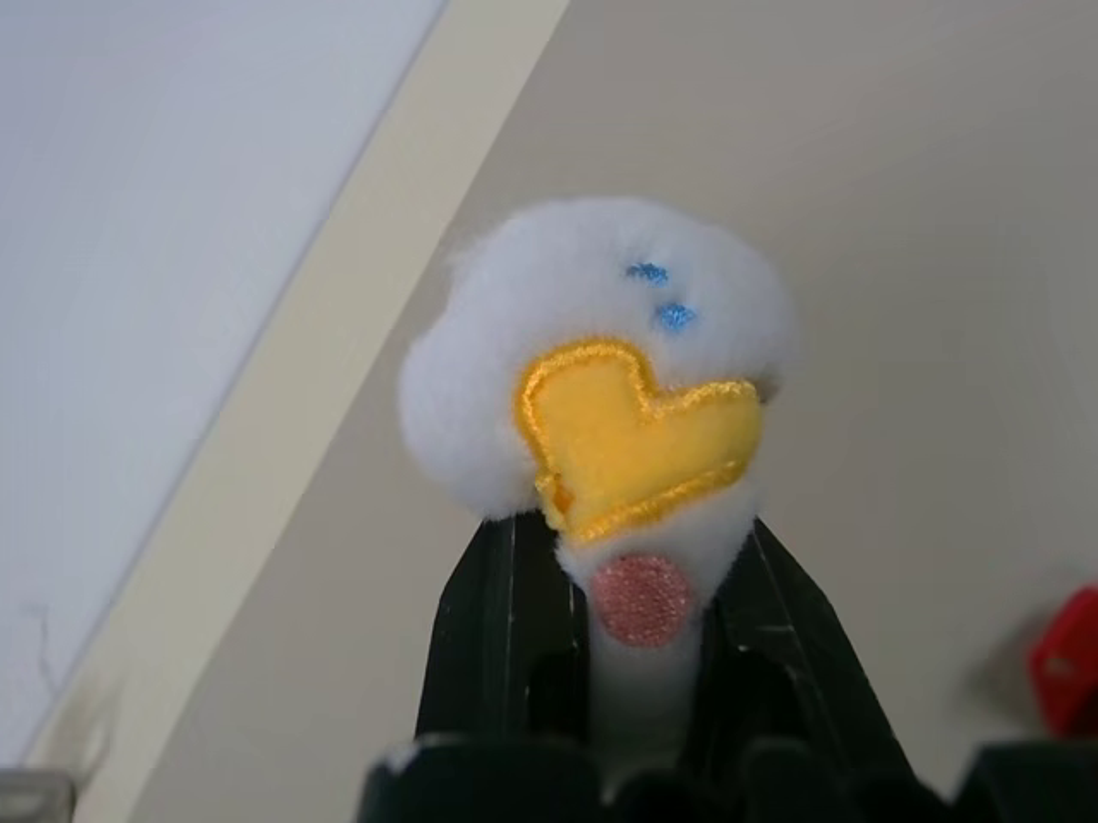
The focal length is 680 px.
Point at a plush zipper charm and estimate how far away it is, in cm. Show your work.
Pixel: (603, 386)
Opposite edges: (401, 411), (752, 525)
Size in the image = √((752 − 401)² + (525 − 411)²) = 369 px
Actual size ≈ 3.8 cm
Distance from the camera = focal length × actual size / size in the image = 680 × 3.8 / 369 = 7.0 cm
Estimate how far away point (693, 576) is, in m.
0.06
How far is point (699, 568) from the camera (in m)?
0.06
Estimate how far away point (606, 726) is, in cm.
6.5
